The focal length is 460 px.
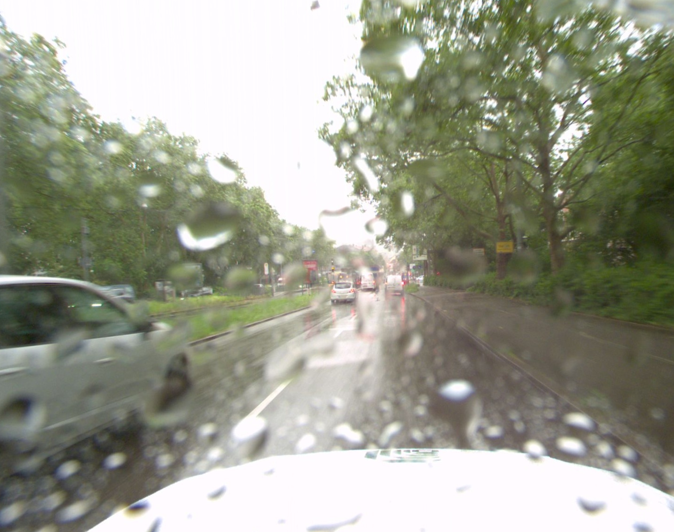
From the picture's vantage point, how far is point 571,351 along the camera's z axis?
7.64 metres

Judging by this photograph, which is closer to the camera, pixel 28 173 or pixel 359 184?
pixel 359 184

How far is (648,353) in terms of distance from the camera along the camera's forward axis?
6.91 meters

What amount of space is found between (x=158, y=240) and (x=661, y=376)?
7160 cm

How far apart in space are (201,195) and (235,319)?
144ft

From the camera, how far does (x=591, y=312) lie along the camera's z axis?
543 inches

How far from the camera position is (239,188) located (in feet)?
228

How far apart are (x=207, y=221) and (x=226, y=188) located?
13267 millimetres

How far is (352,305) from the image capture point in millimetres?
30893

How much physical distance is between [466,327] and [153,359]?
9414 millimetres

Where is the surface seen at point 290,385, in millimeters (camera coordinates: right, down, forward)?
(-642, 1747, 6815)

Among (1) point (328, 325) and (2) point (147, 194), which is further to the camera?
(2) point (147, 194)

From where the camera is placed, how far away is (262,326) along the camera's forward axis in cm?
1620

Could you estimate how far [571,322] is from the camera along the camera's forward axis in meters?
11.9

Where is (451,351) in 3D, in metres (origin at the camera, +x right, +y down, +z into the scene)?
(2.39, 1.73, 9.08)

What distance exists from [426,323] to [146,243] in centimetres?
3552

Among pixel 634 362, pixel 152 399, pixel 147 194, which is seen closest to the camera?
pixel 152 399

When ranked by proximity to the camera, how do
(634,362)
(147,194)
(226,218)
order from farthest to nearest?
(226,218) > (147,194) > (634,362)

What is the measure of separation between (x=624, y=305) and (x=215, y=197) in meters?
51.3

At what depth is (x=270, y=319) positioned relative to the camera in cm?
1863

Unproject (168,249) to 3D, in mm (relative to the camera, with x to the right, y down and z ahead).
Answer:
(-23179, -2310, 68070)

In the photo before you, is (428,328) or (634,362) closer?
(634,362)

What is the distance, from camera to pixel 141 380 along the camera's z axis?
495 centimetres
